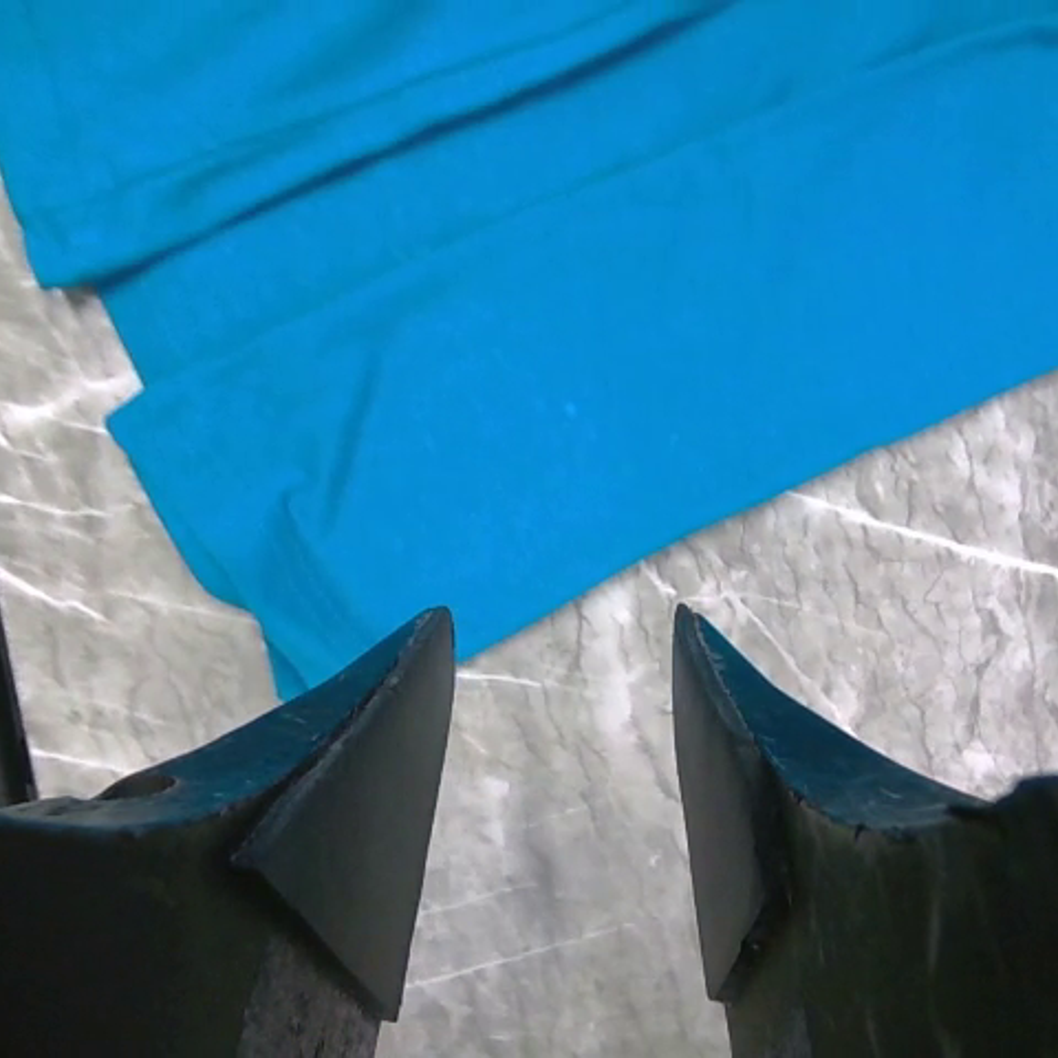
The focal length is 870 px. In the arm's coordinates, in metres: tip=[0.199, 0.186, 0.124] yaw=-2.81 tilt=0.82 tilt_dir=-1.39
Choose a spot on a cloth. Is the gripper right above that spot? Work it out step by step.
Cloth: pixel (721, 247)
Where the gripper would land: (517, 559)
Offset right in the image ≈ 0.062 m
Offset up in the image ≈ 0.094 m
Image right, in the arm's axes = (cos(yaw), sin(yaw)) = (cos(-2.81), sin(-2.81)) = (-0.946, -0.326)
Image up, in the arm's axes = (-sin(yaw), cos(yaw)) = (0.326, -0.946)
Move = offset right × image right + offset up × image up = 0.062 × (-0.946, -0.326) + 0.094 × (0.326, -0.946) = (-0.028, -0.109) m
New position = tip + move = (0.199, 0.186) + (-0.028, -0.109) = (0.171, 0.077) m
Length of the move = √((-0.028)² + (-0.109)²) = 0.113 m
Lined up (within 0.02 m)? 0.113 ≥ 0.02, so no
